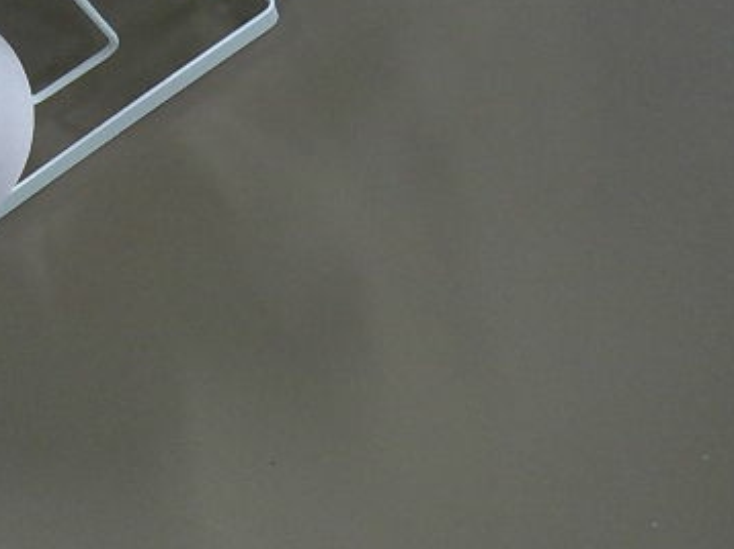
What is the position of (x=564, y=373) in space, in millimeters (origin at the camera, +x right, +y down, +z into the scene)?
(72, 37, 353)

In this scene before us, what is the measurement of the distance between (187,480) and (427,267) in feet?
0.394

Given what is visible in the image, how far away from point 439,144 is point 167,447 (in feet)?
0.504

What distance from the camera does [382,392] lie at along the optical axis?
353 mm

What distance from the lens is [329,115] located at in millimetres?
365

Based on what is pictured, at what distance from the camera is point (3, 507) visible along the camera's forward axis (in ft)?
1.155

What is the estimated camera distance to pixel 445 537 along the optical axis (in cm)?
34.7

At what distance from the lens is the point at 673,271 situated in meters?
0.356

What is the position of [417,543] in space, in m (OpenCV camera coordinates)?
(0.018, 0.099, 0.347)

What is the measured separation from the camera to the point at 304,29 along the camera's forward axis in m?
0.369

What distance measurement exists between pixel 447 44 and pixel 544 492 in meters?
0.171

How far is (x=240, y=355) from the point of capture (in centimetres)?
35.6

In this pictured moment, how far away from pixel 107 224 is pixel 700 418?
0.232 m

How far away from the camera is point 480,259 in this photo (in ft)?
1.175

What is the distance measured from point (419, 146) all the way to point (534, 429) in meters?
0.114

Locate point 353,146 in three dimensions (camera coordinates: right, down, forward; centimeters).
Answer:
(-0.5, -4.9, 36.4)

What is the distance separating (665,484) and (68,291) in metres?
0.233

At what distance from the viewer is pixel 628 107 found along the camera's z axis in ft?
1.190
